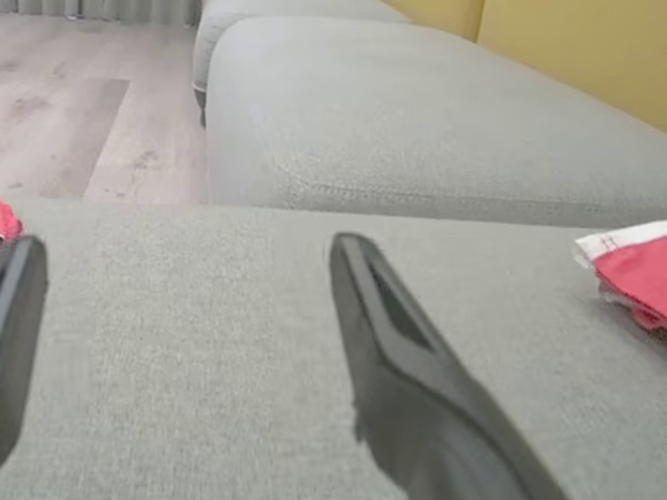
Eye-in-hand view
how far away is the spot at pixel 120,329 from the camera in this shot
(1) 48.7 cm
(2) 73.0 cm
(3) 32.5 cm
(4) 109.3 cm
(3)

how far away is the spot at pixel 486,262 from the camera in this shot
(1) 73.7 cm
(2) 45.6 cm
(2)

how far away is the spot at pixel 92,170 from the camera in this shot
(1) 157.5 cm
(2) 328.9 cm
(1)

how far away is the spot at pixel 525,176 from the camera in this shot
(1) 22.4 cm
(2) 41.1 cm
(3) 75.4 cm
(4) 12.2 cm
(3)

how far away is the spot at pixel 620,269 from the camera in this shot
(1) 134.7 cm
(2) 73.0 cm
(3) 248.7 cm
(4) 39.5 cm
(4)

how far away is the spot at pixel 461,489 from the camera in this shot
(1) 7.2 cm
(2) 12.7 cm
(1)

